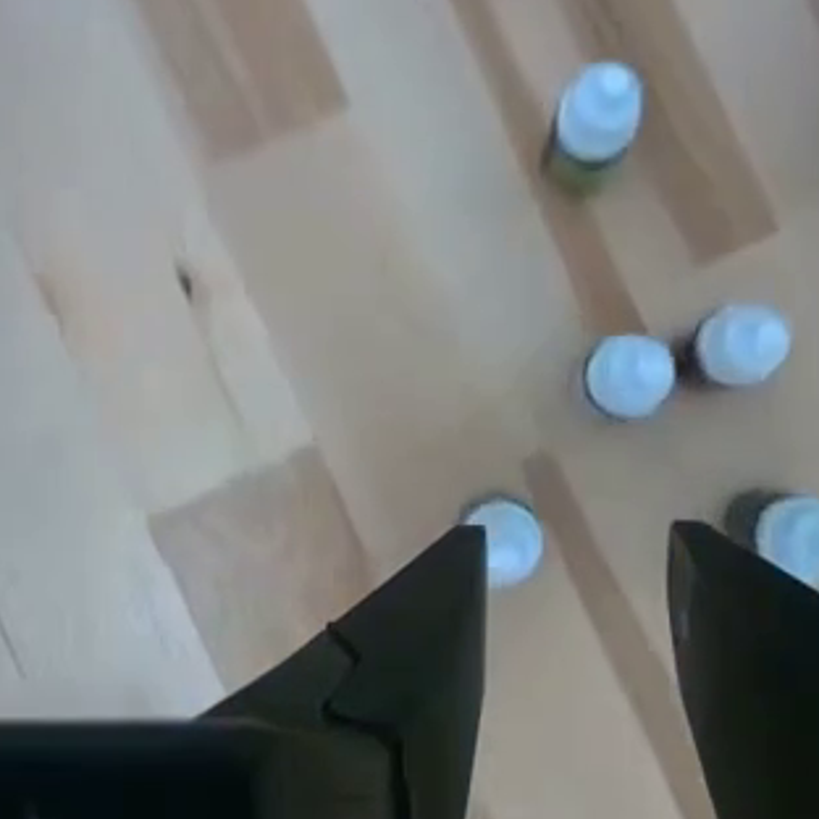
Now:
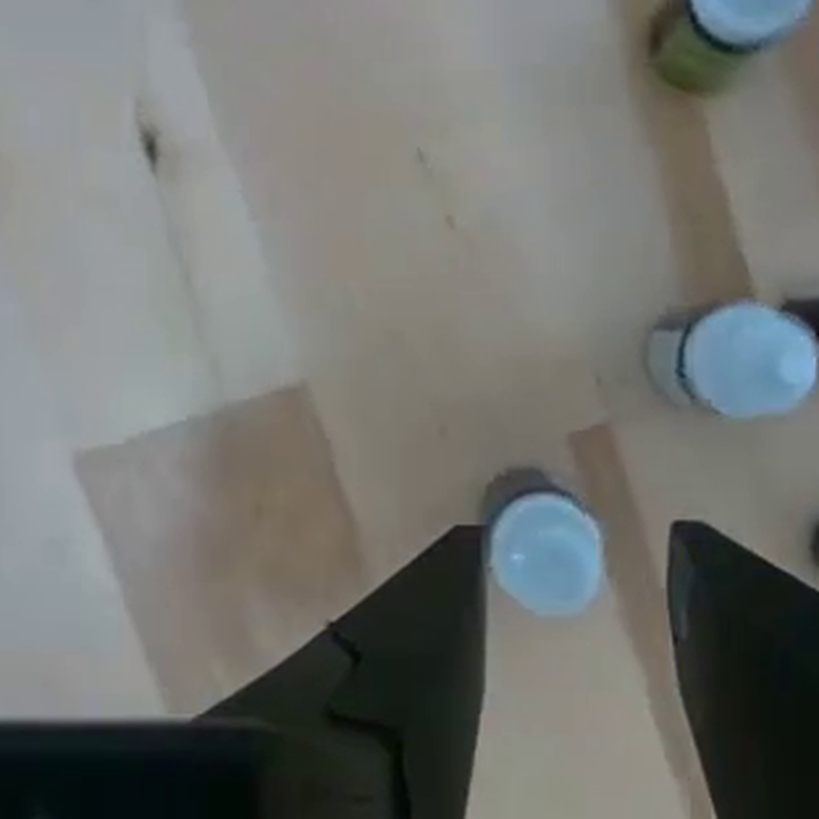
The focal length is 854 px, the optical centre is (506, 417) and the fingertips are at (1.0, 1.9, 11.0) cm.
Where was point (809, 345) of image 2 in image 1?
[671, 365]
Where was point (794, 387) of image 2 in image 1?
[654, 395]
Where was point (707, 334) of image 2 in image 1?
[598, 367]
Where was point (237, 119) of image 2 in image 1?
[248, 256]
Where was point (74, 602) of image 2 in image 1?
[157, 632]
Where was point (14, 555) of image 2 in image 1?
[108, 599]
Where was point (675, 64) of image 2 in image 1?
[562, 178]
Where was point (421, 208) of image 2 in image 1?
[386, 302]
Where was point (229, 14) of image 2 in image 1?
[237, 183]
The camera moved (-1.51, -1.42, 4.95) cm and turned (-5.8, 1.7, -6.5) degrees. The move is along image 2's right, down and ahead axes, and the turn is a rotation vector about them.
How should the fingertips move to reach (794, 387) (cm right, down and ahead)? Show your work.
Same point in image 1: (654, 395)
Lens distortion: small
Without the rotation = (654, 395) rotated by (5.8, -1.7, 6.5) degrees = (635, 324)
Shift in x = 635 - 794 = -159 px
Pixels from centre = 635 - 506 = 129 px
Depth = (focal length * move right - pixels from centre * move ahead) / shift = (854 * (-1.51) - 129 * 4.95) / (-159) = (-1289.54 - 638.55) / (-159) = -1928.09 / (-159) = 12.1 cm
Right of the camera = (x - centre x) * depth / focal length = (794 - 506) * 12.1 / 854 = 4.1 cm
Down from the camera = (y - centre y) * depth / focal length = (387 - 417) * 12.1 / 854 = -0.4 cm
Offset = (right, down, depth) - fingertips = (4.1, -0.4, 12.1) - (1.0, 1.9, 11.0) = (3.1, -2.3, 1.1) cm
Is that point where the fingertips would close? no
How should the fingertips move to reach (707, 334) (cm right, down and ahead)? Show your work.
Same point in image 1: (598, 367)
Lens distortion: small
Without the rotation = (598, 367) rotated by (5.8, -1.7, 6.5) degrees = (583, 289)
Shift in x = 583 - 707 = -124 px
Pixels from centre = 583 - 506 = 77 px
Depth = (focal length * move right - pixels from centre * move ahead) / shift = (854 * (-1.51) - 77 * 4.95) / (-124) = (-1289.54 - 381.15) / (-124) = -1670.69 / (-124) = 13.5 cm
Right of the camera = (x - centre x) * depth / focal length = (707 - 506) * 13.5 / 854 = 3.2 cm
Down from the camera = (y - centre y) * depth / focal length = (334 - 417) * 13.5 / 854 = -1.3 cm
Offset = (right, down, depth) - fingertips = (3.2, -1.3, 13.5) - (1.0, 1.9, 11.0) = (2.2, -3.2, 2.5) cm
Is that point where the fingertips would close? no
